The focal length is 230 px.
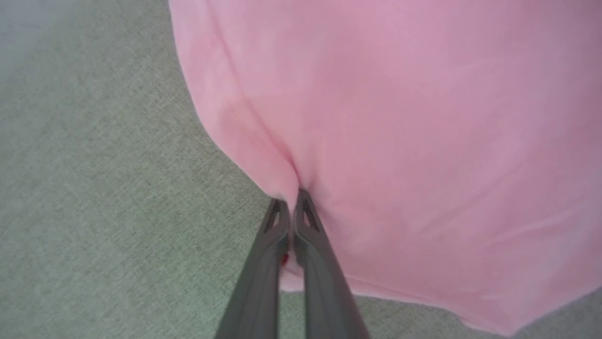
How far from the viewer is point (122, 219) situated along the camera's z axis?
11.5cm

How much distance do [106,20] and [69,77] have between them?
3.7cm

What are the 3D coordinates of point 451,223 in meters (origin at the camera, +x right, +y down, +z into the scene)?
(0.066, 0.025, 0.100)

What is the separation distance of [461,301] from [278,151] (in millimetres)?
105

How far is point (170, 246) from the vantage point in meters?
0.111

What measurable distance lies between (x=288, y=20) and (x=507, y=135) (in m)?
0.107

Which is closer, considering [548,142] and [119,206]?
[548,142]

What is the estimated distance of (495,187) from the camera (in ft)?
0.322

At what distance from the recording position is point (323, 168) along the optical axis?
0.331ft

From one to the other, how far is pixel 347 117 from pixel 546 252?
0.107m

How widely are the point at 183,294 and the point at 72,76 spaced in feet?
0.430

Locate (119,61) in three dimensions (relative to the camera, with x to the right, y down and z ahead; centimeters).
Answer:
(-9.6, -5.6, 11.9)

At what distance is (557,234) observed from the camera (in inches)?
3.78

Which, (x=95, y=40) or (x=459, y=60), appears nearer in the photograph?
(x=459, y=60)

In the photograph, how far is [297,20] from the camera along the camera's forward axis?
0.098 m

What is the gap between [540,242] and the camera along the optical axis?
97 millimetres

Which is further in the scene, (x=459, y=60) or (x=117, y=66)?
(x=117, y=66)

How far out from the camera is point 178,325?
0.352ft

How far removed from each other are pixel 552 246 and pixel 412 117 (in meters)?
0.085

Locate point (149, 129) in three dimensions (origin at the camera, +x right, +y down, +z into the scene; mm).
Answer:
(-78, -19, 118)

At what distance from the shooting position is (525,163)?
9.7 centimetres
